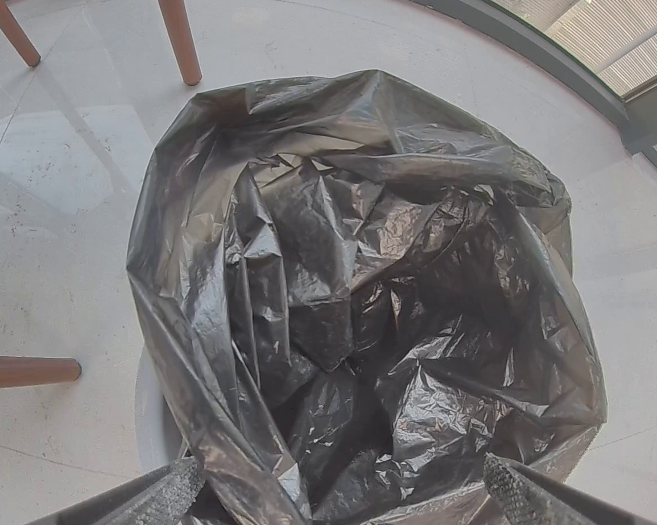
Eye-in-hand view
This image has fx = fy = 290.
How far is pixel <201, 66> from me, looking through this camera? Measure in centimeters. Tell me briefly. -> The depth is 39.9cm.
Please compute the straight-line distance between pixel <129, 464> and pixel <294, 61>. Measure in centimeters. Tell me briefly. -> Just about 60.9cm.
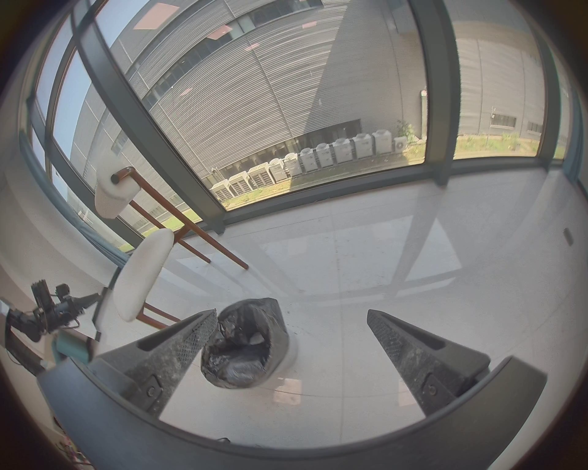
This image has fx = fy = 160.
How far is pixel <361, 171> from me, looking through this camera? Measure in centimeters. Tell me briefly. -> The depth is 83.8cm.
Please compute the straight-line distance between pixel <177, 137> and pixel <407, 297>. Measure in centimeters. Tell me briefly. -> Just about 136.4cm.
